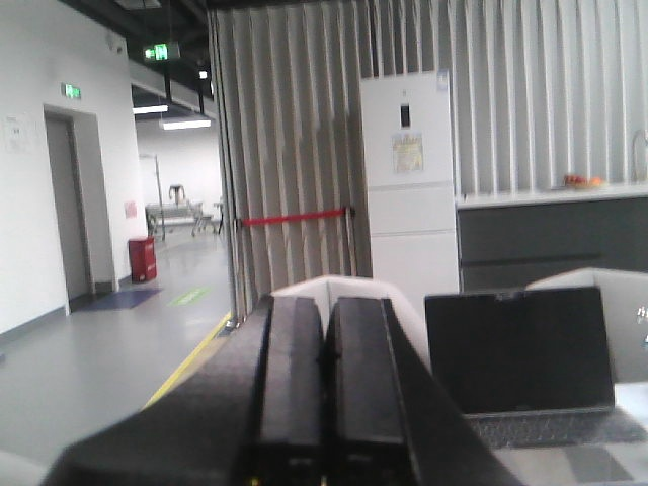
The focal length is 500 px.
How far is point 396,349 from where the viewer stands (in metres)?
0.09

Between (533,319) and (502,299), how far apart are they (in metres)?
0.06

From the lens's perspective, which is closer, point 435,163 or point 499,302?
point 499,302

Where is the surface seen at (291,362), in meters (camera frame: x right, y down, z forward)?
(-0.006, 0.025, 0.089)

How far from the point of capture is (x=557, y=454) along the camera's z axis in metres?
0.72

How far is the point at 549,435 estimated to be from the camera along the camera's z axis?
0.77 meters

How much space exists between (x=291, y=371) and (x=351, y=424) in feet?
0.06

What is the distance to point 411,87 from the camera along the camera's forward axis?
332.5cm

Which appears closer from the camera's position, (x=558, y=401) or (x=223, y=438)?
(x=223, y=438)

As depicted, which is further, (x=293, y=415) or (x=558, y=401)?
(x=558, y=401)

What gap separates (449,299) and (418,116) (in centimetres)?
263.5

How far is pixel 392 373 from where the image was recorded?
0.280 feet

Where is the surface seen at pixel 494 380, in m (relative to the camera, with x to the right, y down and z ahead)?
(0.290, 0.273, 0.856)

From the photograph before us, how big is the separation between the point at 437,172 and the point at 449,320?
102.51 inches

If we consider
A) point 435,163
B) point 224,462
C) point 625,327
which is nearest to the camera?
point 224,462

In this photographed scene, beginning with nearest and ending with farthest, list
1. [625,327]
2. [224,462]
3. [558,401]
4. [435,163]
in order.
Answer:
[224,462], [558,401], [625,327], [435,163]

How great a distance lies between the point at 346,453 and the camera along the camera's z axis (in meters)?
0.07

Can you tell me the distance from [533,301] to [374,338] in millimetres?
849

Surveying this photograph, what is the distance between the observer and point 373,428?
0.07 metres

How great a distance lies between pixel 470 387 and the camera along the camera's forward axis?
85.7cm

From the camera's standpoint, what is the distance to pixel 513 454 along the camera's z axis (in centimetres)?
72.8

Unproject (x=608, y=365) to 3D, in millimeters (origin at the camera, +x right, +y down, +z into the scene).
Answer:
(479, 244, 848)

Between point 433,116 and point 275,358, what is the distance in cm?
339.3
